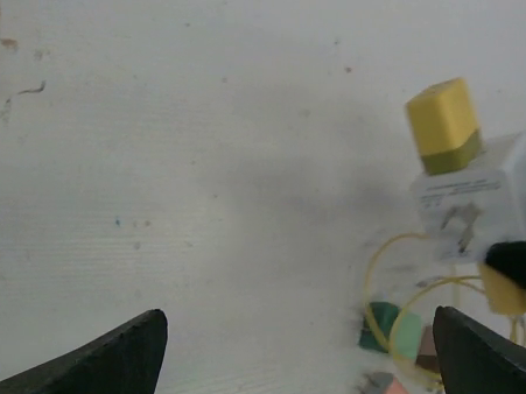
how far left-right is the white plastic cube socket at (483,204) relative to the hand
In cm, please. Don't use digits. Right: ten centimetres
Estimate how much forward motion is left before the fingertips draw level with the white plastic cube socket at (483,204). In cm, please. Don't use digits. Ten centimetres
